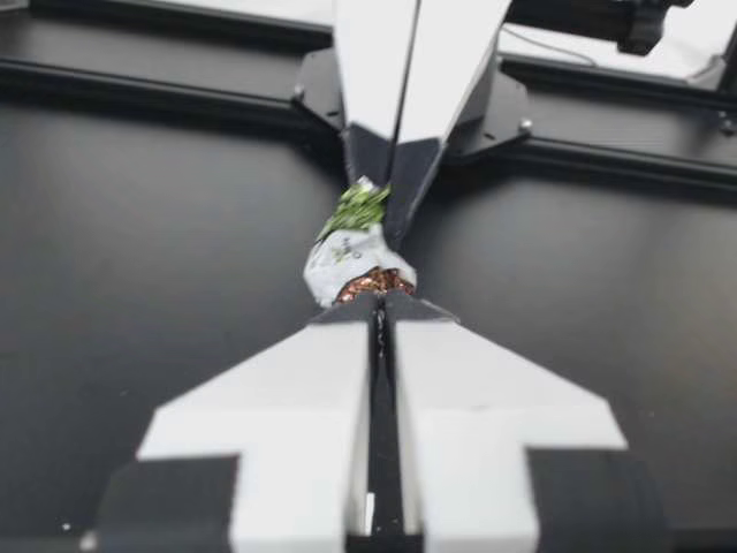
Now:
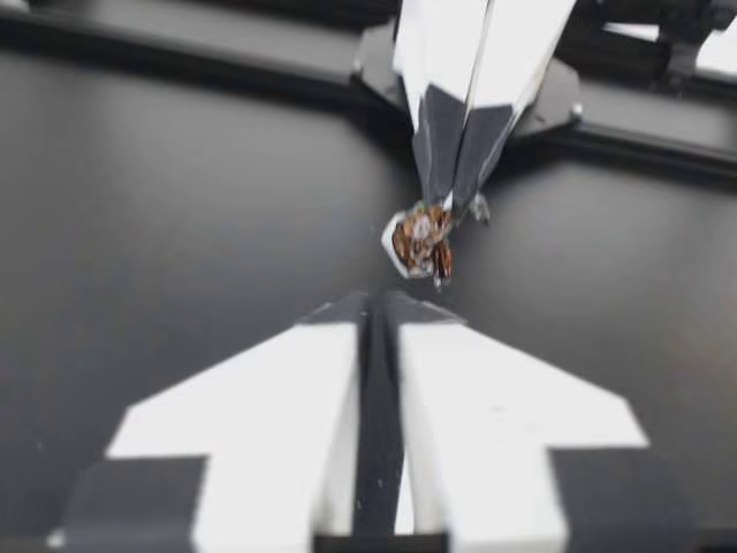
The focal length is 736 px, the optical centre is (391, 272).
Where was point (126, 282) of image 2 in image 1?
[55, 333]
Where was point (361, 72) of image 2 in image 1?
[301, 96]
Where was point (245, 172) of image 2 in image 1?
[184, 206]
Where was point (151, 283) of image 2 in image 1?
[82, 332]
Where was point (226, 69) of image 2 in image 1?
[163, 101]
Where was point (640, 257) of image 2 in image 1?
[599, 271]
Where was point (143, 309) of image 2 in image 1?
[73, 360]
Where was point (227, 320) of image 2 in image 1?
[165, 367]
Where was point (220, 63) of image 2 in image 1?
[157, 95]
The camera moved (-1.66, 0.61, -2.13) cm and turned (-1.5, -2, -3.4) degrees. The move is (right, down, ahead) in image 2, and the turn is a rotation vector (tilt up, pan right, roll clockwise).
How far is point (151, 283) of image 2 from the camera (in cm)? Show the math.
Match in image 1: (82, 332)
Lens distortion: small
Without the rotation = (82, 332) rotated by (1.5, 2, 3.4) degrees = (110, 295)
Parallax in x = 110 - 151 = -41 px
Pixels from centre = 110 - 391 = -281 px
Depth = (focal length × move right - pixels from centre × move ahead) / parallax = (736 × (-1.66) - (-281) × (-2.13)) / (-41) = (-1221.76 - 598.53) / (-41) = -1820.29 / (-41) = 44.4 cm
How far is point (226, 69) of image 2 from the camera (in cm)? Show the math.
Match in image 1: (163, 101)
Lens distortion: small
Without the rotation = (163, 101) rotated by (1.5, 2, 3.4) degrees = (200, 70)
Parallax in x = 200 - 226 = -26 px
Pixels from centre = 200 - 391 = -191 px
Depth = (focal length × move right - pixels from centre × move ahead) / parallax = (736 × (-1.66) - (-191) × (-2.13)) / (-26) = (-1221.76 - 406.83) / (-26) = -1628.59 / (-26) = 62.6 cm
